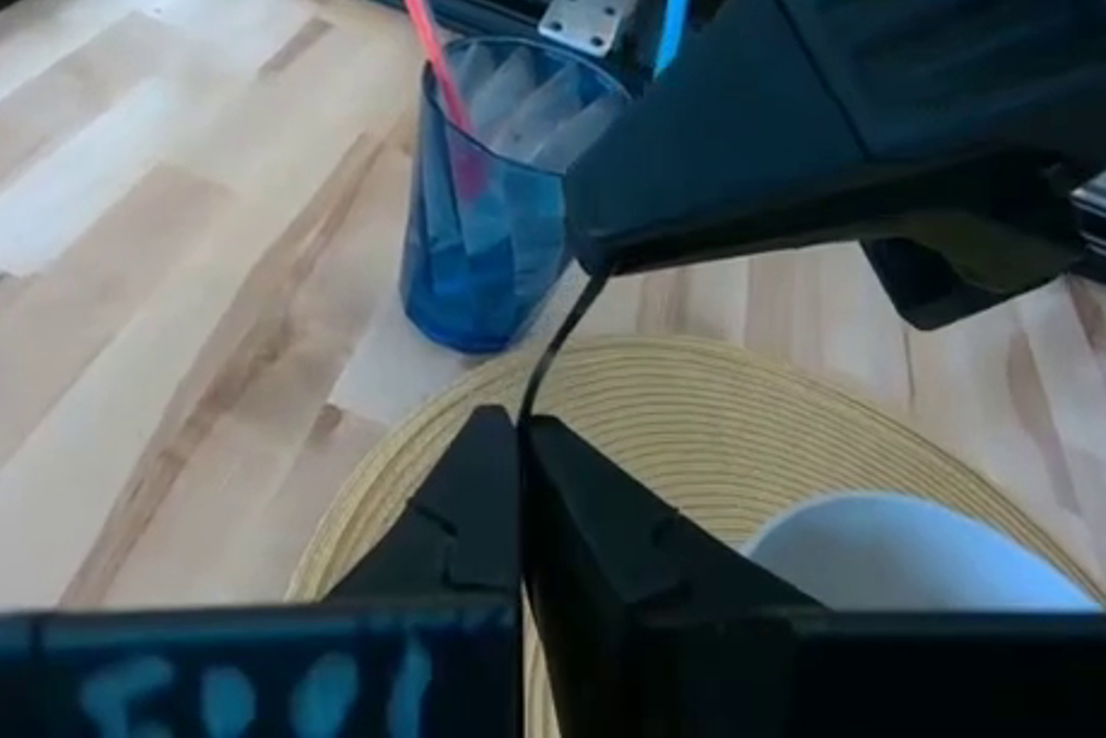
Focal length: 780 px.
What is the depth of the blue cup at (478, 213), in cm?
32.9
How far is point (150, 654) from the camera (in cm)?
3.5
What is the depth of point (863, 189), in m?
0.113
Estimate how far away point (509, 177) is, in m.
0.273
